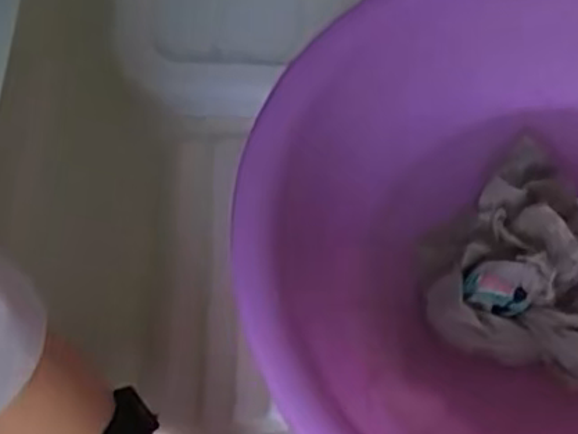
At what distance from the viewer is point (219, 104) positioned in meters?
0.591

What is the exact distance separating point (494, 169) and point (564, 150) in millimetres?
47

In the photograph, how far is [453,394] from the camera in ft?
1.468

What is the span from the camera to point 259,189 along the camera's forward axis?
396 millimetres

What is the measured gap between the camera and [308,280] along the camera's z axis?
423 mm

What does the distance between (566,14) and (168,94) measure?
274 millimetres

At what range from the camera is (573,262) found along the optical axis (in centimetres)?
45.2

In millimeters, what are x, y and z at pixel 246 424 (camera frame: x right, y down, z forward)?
(-19, 111, 470)

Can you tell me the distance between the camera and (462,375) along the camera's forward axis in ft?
1.471

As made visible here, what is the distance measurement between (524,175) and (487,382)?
0.138 meters

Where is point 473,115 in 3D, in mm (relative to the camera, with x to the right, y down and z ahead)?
(122, -66, 534)

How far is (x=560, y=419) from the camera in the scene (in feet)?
1.427

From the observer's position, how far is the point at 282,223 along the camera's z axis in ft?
1.337

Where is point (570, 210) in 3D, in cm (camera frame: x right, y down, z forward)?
(17.4, -0.4, 49.3)

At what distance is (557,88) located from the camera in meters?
0.527
